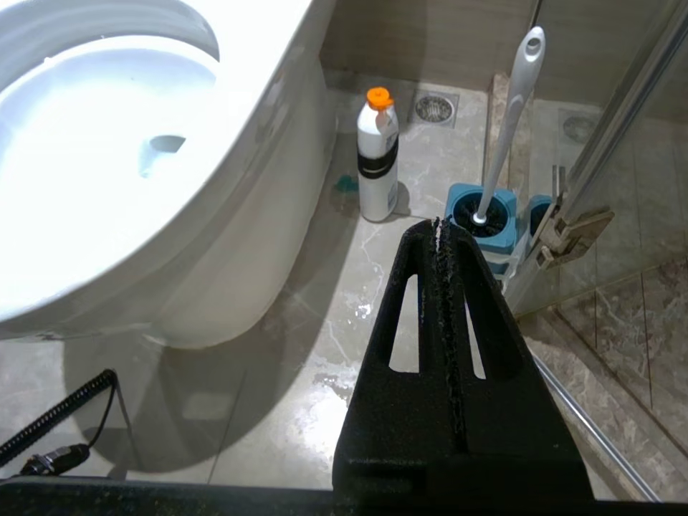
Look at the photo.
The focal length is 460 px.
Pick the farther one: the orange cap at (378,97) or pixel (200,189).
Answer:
the orange cap at (378,97)
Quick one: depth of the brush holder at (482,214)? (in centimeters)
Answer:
around 63.6 centimetres
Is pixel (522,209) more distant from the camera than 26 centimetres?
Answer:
yes
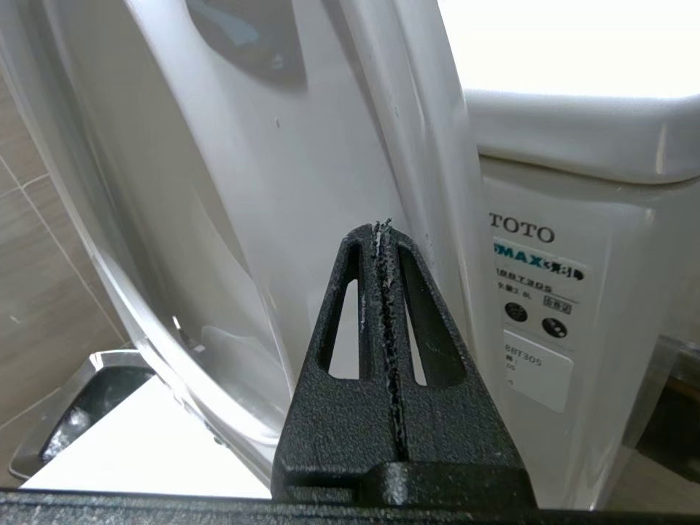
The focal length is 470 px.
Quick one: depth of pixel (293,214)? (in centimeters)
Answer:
around 14.3 centimetres
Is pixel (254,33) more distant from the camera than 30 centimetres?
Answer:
no
